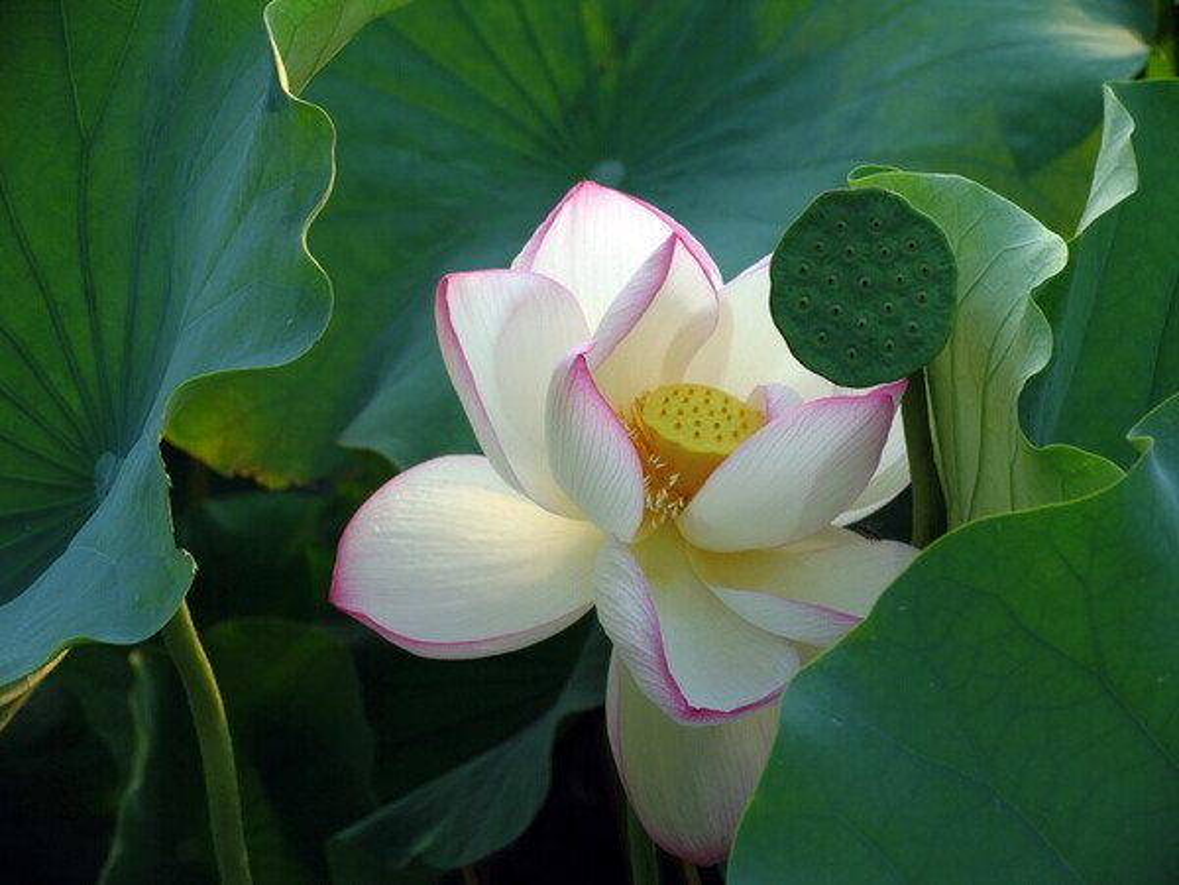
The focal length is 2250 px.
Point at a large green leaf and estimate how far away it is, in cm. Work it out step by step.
Location: (991, 353)
Endpoints: (963, 179), (1014, 506)
Size in pixels = √((1014 - 963)² + (506 - 179)²) = 331 px
True size ≈ 12.9 cm
Depth = focal length · true size / size in pixels = 2250 · 12.9 / 331 = 87.7 cm
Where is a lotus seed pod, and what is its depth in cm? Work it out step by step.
Location: (863, 288)
Endpoints: (851, 191), (875, 384)
Size in pixels = √((875 - 851)² + (384 - 191)²) = 194 px
True size ≈ 7.0 cm
Depth = focal length · true size / size in pixels = 2250 · 7.0 / 194 = 81.2 cm
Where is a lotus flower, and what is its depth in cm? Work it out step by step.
Location: (639, 502)
Endpoints: (545, 225), (728, 850)
Size in pixels = √((728 - 545)² + (850 - 225)²) = 651 px
True size ≈ 26.6 cm
Depth = focal length · true size / size in pixels = 2250 · 26.6 / 651 = 91.9 cm
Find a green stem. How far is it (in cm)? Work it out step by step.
Location: (922, 463)
Endpoints: (912, 374), (930, 543)
Size in pixels = √((930 - 912)² + (543 - 374)²) = 170 px
True size ≈ 6.7 cm
Depth = focal length · true size / size in pixels = 2250 · 6.7 / 170 = 88.7 cm
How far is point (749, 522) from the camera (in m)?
0.893
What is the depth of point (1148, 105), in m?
0.999
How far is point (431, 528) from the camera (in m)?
0.936
